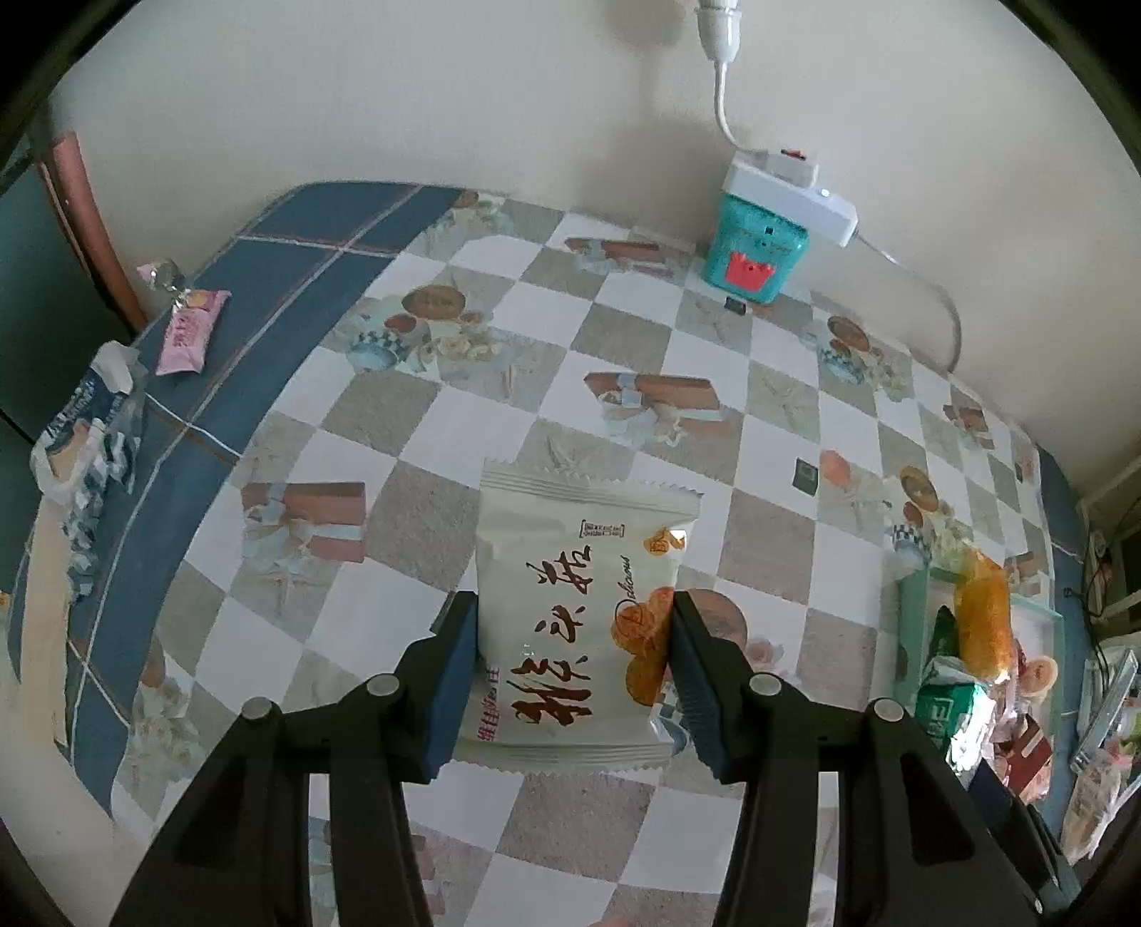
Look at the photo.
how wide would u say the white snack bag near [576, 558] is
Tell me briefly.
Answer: The white snack bag near [576, 558] is roughly 48 millimeters across.
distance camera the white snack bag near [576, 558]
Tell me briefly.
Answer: The range from the camera to the white snack bag near [576, 558] is 114 millimeters.
